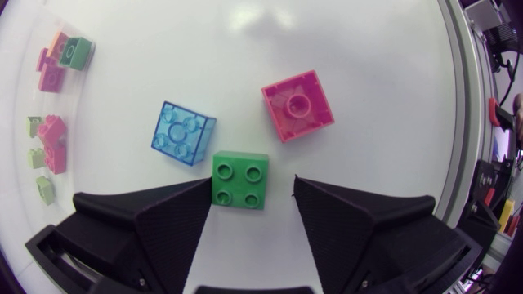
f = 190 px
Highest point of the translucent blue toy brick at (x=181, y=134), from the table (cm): 2
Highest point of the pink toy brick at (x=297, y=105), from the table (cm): 2
